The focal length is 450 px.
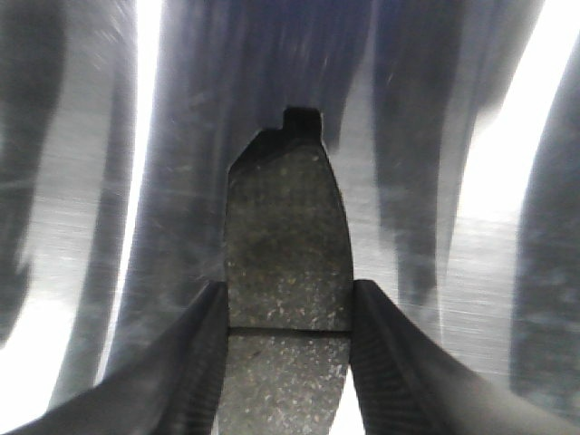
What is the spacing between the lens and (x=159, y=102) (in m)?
0.173

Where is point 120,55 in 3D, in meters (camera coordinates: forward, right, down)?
(0.168, -0.063, -0.055)

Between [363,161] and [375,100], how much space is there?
0.077 feet

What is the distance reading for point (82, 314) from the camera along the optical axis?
7.59 inches

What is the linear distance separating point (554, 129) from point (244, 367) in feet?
0.463

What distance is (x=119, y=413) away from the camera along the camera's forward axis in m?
0.061

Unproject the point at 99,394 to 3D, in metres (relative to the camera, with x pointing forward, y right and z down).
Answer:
(0.066, -0.028, 0.028)

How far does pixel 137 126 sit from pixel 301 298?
0.110m

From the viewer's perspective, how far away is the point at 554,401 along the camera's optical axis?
19.6 cm

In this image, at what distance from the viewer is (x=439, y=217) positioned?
183 millimetres

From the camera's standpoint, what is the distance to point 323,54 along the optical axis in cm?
16.4

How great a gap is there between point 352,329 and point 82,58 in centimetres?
14.0

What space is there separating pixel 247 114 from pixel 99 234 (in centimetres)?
7.8

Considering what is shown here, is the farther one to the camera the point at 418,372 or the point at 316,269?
the point at 316,269

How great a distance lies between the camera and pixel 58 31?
0.166 meters

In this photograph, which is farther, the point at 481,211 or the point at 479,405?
the point at 481,211

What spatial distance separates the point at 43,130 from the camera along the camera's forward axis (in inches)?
6.94

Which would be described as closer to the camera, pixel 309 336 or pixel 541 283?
pixel 309 336

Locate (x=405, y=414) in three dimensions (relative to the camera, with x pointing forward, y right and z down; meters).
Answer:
(0.072, 0.018, 0.034)

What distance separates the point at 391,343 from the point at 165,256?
123 millimetres

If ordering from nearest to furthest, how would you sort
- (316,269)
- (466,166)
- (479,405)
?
1. (479,405)
2. (316,269)
3. (466,166)

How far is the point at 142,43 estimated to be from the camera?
167 mm

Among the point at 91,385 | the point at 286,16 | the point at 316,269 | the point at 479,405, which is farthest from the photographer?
the point at 91,385
